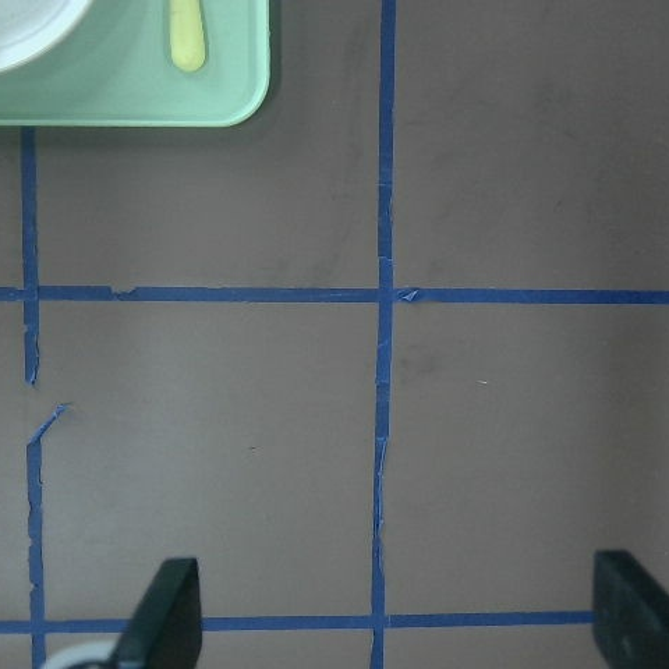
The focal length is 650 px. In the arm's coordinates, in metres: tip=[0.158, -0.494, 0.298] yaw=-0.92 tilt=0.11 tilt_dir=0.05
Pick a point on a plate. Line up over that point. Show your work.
Plate: pixel (9, 31)
Spot straight below the gripper: (338, 411)
Offset right in the picture ≈ -0.214 m
Offset up in the picture ≈ 0.261 m
Picture right, in the arm's axes = (cos(yaw), sin(yaw)) = (cos(-0.92), sin(-0.92)) = (0.606, -0.796)
Picture up, in the arm's axes = (-sin(yaw), cos(yaw)) = (0.796, 0.606)
Move = offset right · picture right + offset up · picture up = -0.214 · (0.606, -0.796) + 0.261 · (0.796, 0.606) = (0.078, 0.329) m
Goal = tip + move = (0.158, -0.494) + (0.078, 0.329) = (0.236, -0.165) m
Length of the move = √(0.078² + 0.329²) = 0.338 m
Lined up before the move (within 0.02 m)? 0.338 ≥ 0.02, so no
